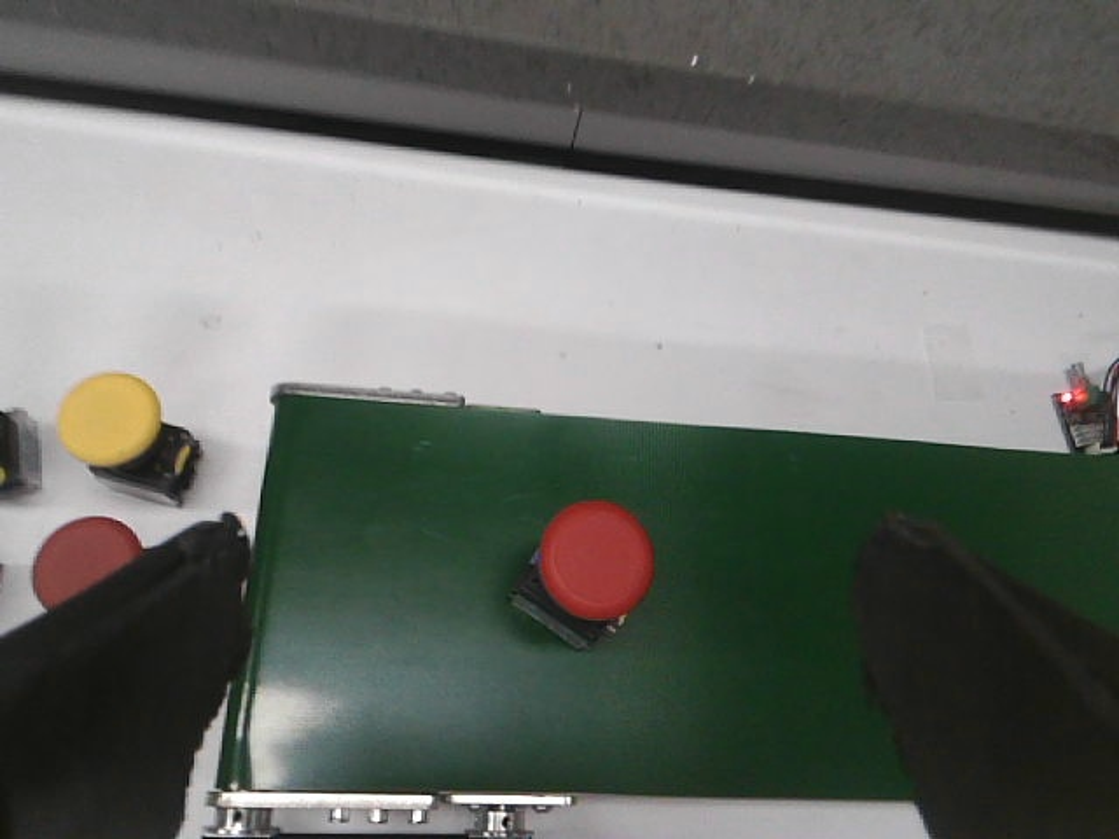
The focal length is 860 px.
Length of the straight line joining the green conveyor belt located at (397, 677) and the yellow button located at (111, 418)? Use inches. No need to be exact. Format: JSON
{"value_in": 6}
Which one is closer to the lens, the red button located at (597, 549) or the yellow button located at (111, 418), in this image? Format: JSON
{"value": "red button"}
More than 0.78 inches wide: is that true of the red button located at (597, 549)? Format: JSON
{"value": true}
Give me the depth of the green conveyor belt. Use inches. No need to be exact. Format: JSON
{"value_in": 13}
